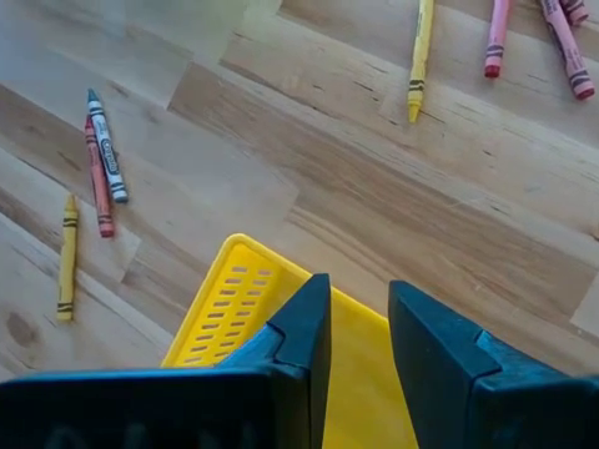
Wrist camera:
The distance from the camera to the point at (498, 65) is 22.0 centimetres.
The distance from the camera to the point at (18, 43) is 34.4 centimetres.
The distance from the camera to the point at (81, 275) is 30.6 centimetres.
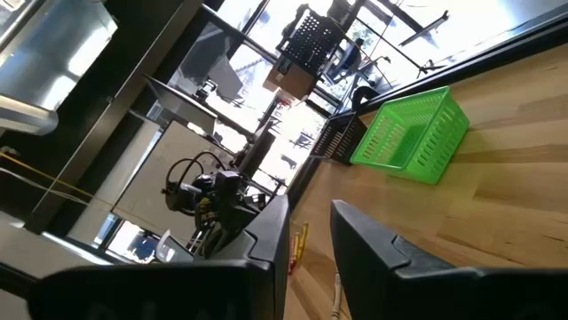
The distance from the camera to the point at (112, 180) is 311.0 centimetres.
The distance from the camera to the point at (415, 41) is 293.7 centimetres.
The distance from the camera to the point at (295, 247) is 60.9 centimetres.
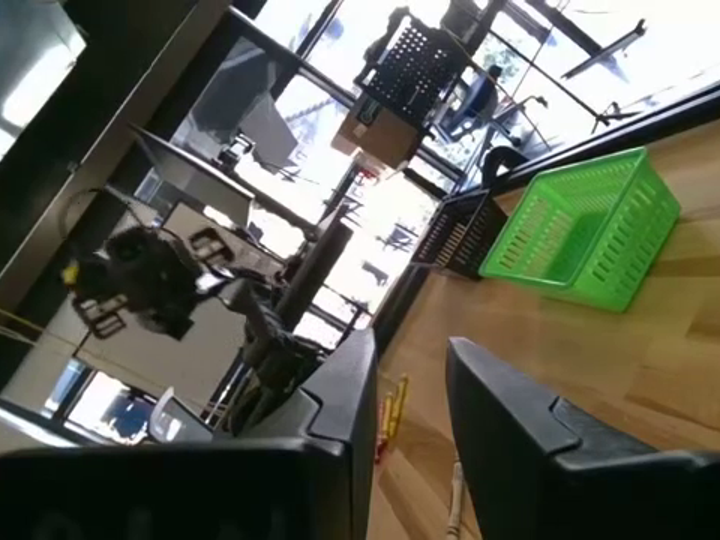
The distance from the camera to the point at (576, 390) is 33.8 centimetres.
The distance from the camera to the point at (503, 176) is 68.2 centimetres.
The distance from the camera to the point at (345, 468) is 6.1 centimetres.
